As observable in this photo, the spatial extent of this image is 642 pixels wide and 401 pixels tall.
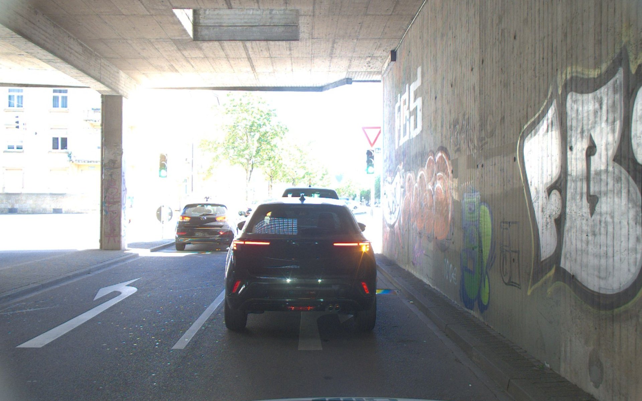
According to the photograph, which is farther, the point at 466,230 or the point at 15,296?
the point at 15,296

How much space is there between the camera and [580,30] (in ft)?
14.4

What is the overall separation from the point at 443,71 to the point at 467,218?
2519mm

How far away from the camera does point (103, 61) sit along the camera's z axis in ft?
43.2

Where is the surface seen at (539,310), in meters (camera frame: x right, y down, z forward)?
(2.02, 1.02, 5.12)

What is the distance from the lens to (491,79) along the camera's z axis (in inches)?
251

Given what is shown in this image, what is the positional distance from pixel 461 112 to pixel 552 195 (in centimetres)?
297

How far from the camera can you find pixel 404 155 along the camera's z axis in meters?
12.0

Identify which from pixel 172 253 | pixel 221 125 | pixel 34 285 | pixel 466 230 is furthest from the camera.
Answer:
pixel 221 125

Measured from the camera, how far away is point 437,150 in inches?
355

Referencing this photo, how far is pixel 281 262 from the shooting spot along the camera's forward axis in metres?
5.84

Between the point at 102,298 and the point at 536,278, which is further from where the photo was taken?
the point at 102,298

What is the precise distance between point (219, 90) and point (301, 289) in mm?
12138

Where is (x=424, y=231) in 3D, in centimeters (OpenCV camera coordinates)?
(182, 62, 1007)

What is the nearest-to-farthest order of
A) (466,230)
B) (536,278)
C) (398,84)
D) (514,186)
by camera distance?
1. (536,278)
2. (514,186)
3. (466,230)
4. (398,84)

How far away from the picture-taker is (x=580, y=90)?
172 inches

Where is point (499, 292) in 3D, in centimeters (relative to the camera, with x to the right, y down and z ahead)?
(196, 103, 610)

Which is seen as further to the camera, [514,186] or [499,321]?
[499,321]

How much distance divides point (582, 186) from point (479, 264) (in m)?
2.67

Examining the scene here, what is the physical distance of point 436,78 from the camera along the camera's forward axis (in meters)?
9.04

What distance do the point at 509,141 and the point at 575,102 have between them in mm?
1446

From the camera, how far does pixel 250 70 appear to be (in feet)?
48.1

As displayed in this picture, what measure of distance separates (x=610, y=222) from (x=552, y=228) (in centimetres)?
88
